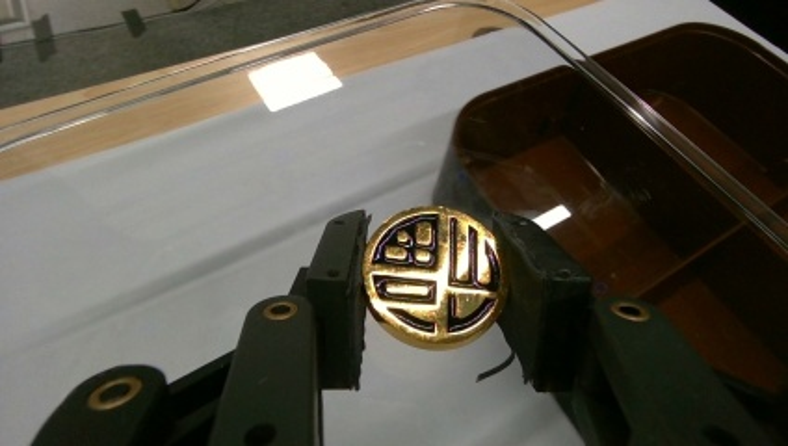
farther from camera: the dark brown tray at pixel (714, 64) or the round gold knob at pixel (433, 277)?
the dark brown tray
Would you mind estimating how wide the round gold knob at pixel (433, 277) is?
3.0 cm
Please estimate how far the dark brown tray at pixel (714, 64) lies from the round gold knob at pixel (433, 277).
33.1 cm
